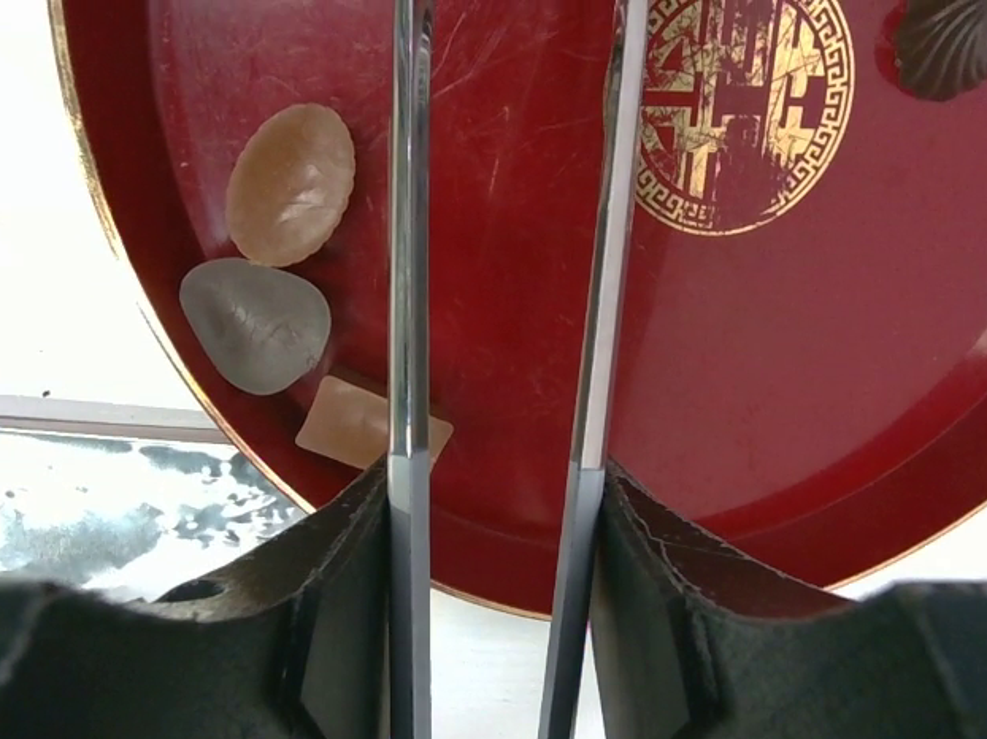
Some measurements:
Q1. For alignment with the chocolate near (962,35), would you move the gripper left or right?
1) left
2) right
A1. 2) right

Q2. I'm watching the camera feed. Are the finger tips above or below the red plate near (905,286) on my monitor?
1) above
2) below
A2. 2) below

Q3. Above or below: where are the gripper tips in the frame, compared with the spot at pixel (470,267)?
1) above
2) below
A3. 2) below

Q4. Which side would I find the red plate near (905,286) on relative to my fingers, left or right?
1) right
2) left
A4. 1) right

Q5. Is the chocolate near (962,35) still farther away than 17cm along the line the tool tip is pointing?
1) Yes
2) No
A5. 2) No

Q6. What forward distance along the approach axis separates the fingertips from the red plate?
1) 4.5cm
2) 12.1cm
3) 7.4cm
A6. 3) 7.4cm

